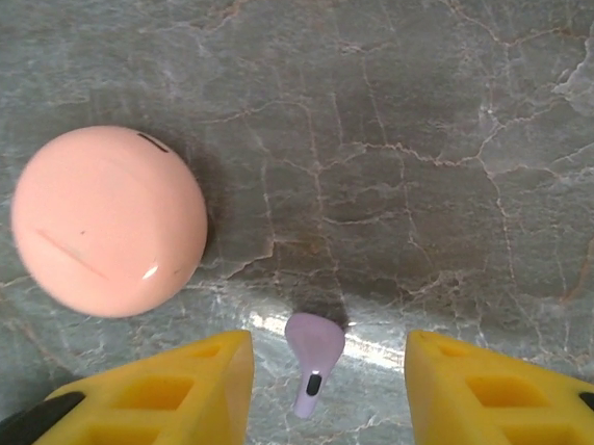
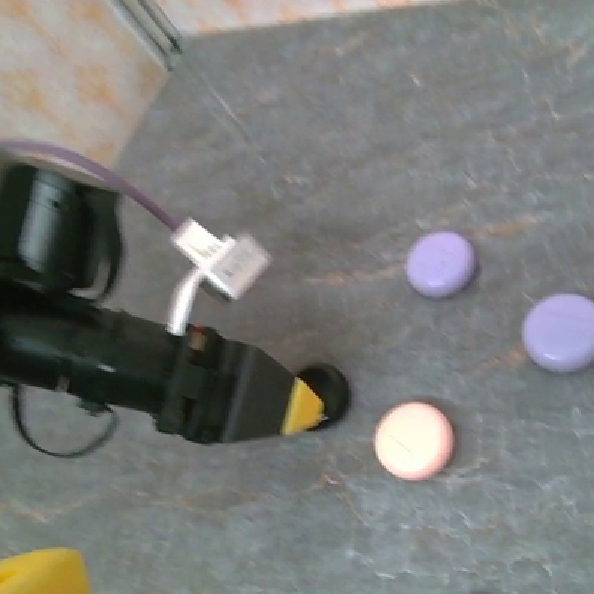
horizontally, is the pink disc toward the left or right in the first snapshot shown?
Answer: left
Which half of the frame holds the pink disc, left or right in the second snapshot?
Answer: right
